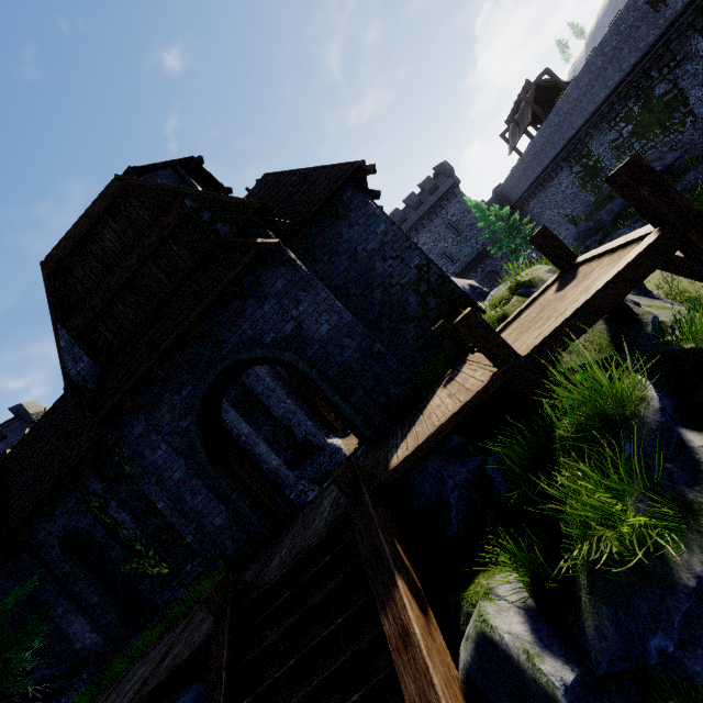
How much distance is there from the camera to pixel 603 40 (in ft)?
70.0

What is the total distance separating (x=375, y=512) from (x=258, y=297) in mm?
5499

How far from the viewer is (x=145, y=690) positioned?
6059 millimetres

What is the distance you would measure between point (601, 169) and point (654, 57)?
9.64m

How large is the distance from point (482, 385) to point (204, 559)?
37.3 ft

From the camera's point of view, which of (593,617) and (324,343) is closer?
(593,617)

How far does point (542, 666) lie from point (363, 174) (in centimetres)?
1099

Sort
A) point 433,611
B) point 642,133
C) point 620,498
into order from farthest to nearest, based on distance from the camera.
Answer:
point 642,133, point 433,611, point 620,498

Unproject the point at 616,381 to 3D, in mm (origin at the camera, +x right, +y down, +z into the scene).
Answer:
(2761, 314, 3658)

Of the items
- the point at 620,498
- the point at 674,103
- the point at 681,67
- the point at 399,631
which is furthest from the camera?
the point at 674,103

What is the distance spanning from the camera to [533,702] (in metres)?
2.81

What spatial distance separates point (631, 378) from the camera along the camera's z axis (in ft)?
13.5

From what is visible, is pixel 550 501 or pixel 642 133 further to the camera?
pixel 642 133

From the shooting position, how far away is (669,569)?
275cm

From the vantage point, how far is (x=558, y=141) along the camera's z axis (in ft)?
98.1

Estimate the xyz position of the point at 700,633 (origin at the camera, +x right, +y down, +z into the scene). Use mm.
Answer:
(2477, 2001, 2496)

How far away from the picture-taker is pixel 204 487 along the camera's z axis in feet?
28.1

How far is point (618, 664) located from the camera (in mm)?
2760

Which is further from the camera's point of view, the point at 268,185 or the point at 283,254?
the point at 268,185

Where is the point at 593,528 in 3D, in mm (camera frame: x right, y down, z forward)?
(2273, 1665, 3299)

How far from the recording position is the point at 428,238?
138ft

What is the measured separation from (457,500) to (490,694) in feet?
7.04

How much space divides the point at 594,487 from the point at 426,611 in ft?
7.55
